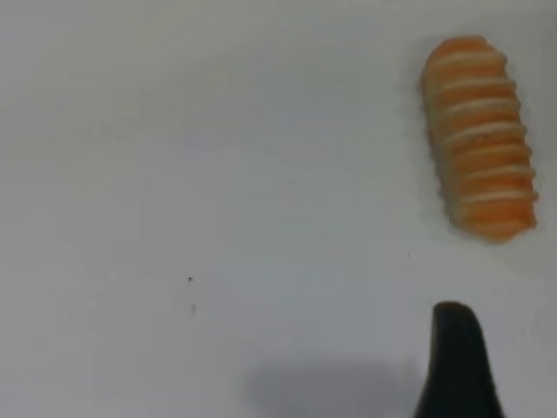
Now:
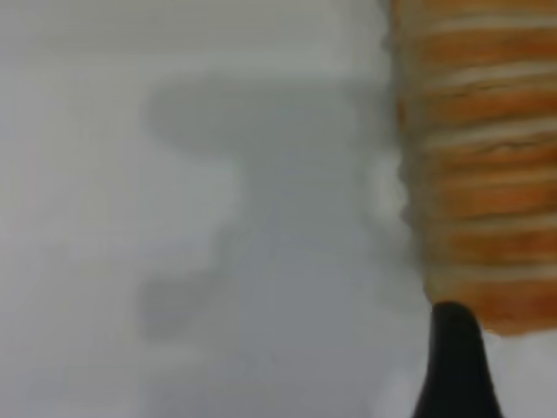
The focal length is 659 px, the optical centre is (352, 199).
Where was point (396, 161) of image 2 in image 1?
[432, 166]
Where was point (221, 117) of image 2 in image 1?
[339, 147]
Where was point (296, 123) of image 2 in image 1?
[377, 148]
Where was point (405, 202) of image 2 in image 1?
[438, 186]
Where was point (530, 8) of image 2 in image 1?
[487, 75]
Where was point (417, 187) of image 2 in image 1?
[442, 170]
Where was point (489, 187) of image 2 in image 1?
[475, 155]
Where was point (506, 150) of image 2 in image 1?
[482, 138]
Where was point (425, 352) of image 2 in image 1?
[457, 265]
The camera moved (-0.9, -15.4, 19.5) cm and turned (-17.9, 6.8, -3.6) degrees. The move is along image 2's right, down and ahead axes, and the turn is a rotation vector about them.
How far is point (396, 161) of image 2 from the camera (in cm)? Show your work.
Same point in image 1: (432, 166)
Lens distortion: small
Without the rotation = (432, 166) rotated by (17.9, -6.8, 3.6) degrees = (364, -47)
Parallax in y = -47 - 161 = -208 px
Pixels from centre = -47 - 199 = -246 px
Depth = (focal length × move down - pixels from centre × move ahead) / parallax = (659 × (-15.4) - (-246) × 19.5) / (-208) = (-10148.6 - (-4797)) / (-208) = -5351.6 / (-208) = 25.7 cm
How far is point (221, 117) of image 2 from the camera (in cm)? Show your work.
Same point in image 1: (339, 147)
Lens distortion: small
Without the rotation = (339, 147) rotated by (17.9, -6.8, 3.6) degrees = (266, -78)
Parallax in y = -78 - 117 = -195 px
Pixels from centre = -78 - 199 = -277 px
Depth = (focal length × move down - pixels from centre × move ahead) / parallax = (659 × (-15.4) - (-277) × 19.5) / (-195) = (-10148.6 - (-5401.5)) / (-195) = -4747.1 / (-195) = 24.3 cm
